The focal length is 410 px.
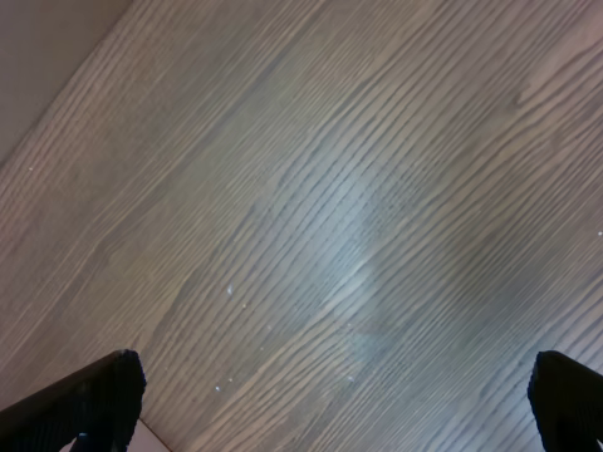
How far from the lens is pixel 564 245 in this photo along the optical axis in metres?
0.36

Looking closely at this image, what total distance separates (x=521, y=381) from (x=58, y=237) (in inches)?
20.03

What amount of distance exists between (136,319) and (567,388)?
44.8 cm

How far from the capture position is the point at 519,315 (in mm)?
366

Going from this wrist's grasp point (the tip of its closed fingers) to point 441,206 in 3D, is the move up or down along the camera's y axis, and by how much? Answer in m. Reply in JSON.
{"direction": "up", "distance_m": 0.053}

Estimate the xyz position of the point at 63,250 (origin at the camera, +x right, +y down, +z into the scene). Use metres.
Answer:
(-0.266, 0.027, 0.475)

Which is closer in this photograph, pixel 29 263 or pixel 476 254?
pixel 476 254

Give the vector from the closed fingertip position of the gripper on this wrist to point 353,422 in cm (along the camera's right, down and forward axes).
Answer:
(4.6, 16.1, 30.7)

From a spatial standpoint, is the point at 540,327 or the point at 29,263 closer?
the point at 540,327

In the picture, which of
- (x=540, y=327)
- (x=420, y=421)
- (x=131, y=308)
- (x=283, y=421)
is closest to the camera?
(x=540, y=327)

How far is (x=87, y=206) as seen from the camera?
46.8cm

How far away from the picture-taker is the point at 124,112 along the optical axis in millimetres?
457

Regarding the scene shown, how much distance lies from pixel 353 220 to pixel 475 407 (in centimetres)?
21.3

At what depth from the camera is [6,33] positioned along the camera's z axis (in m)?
0.38

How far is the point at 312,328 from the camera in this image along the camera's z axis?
41.1 centimetres

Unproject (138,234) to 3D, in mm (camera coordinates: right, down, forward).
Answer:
(-175, 9, 454)

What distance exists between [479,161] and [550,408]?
32.8 centimetres

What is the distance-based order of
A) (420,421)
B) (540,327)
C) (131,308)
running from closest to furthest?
(540,327), (420,421), (131,308)

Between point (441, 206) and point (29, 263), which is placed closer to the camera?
point (441, 206)

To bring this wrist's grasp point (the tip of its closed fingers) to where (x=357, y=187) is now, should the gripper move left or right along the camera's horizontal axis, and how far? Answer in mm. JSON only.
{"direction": "right", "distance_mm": 49}

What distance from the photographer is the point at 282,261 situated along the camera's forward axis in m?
0.42

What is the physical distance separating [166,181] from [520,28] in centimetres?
38.4

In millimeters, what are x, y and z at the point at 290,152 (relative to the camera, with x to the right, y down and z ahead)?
(-10, -75, 415)

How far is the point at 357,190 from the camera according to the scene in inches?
15.74

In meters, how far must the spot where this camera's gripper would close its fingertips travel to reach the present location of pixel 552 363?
0.05

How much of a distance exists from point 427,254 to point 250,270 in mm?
179

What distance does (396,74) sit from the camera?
39.1 cm
